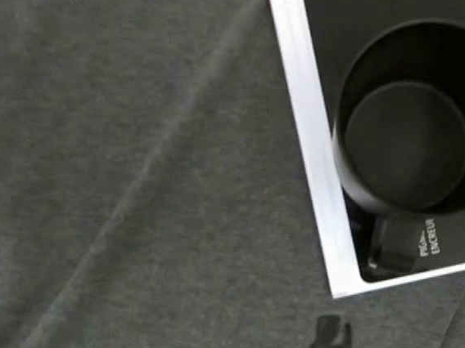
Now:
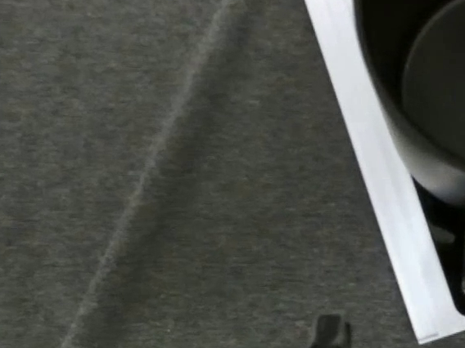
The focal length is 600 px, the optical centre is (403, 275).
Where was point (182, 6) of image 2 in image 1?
[189, 41]
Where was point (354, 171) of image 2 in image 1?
[301, 177]
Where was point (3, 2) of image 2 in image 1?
[48, 11]
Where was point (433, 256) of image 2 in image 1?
[349, 240]
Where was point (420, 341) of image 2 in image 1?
[334, 296]
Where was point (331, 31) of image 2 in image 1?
[297, 81]
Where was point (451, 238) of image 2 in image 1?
[361, 227]
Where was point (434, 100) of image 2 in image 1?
[364, 146]
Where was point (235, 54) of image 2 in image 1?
[225, 82]
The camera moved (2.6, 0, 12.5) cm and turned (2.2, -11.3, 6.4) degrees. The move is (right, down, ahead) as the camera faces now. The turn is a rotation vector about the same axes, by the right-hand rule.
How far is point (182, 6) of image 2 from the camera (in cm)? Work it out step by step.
Same point in image 1: (189, 41)
Lens distortion: small
Without the rotation = (189, 41) rotated by (-2.2, 11.3, -6.4) degrees = (295, 96)
Shift in x = 295 - 182 = 113 px
Pixels from centre = 295 - 403 = -108 px
Depth = (focal length · move right - pixels from centre · move ahead) / shift = (600 · 2.6 - (-108) · 12.5) / 113 = (1560 - (-1350)) / 113 = 2910 / 113 = 25.8 cm
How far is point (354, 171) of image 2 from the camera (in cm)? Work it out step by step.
Same point in image 1: (301, 177)
Lens distortion: small
Without the rotation = (301, 177) rotated by (-2.2, 11.3, -6.4) degrees = (412, 207)
Shift in x = 412 - 354 = 58 px
Pixels from centre = 412 - 403 = 9 px
Depth = (focal length · move right - pixels from centre · move ahead) / shift = (600 · 2.6 - 9 · 12.5) / 58 = (1560 - 112.5) / 58 = 1447.5 / 58 = 25.0 cm
